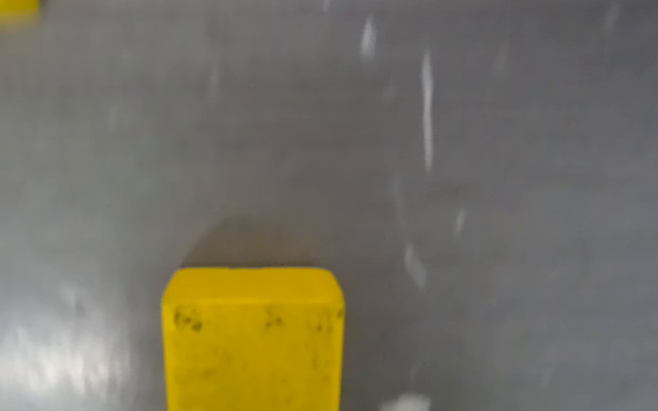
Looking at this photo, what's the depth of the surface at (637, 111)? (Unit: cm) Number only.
9
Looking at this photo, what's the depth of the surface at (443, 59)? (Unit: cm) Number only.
8
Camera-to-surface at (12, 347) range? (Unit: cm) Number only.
8
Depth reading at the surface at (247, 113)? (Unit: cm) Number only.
8
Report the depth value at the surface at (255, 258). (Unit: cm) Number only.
8
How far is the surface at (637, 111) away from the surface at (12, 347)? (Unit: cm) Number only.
12
